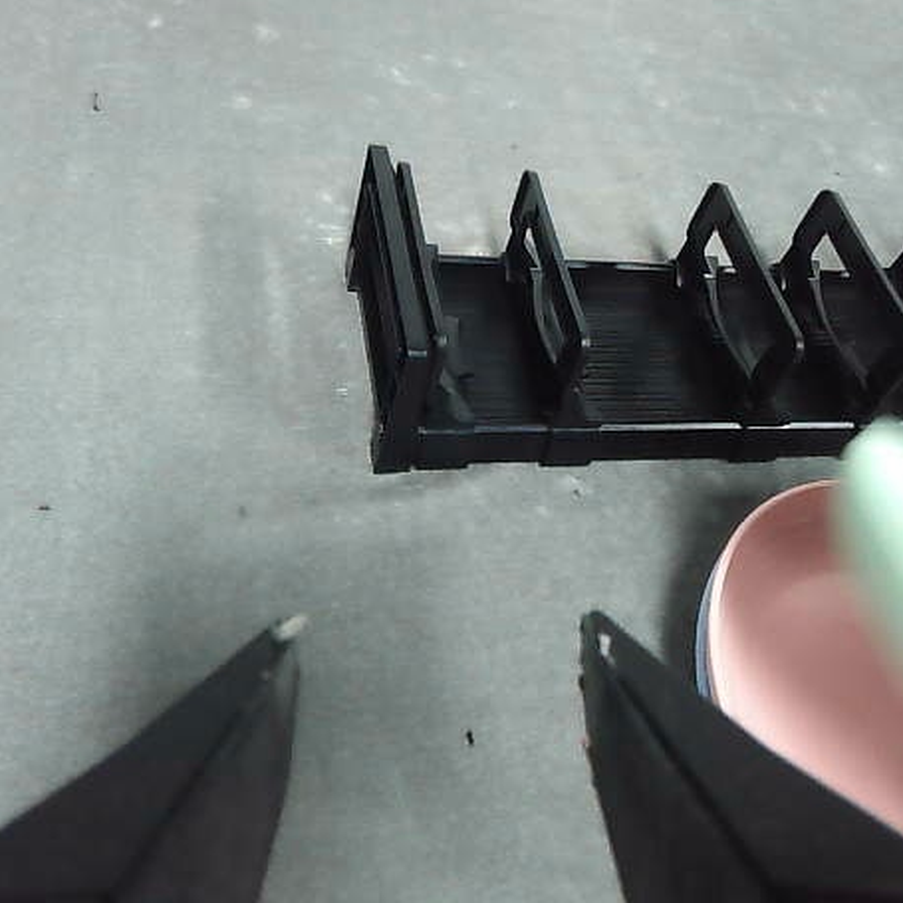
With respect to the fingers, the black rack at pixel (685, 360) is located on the right.
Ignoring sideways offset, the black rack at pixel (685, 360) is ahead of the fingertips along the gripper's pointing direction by 12.9 in.
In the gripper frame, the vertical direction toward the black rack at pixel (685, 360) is down.
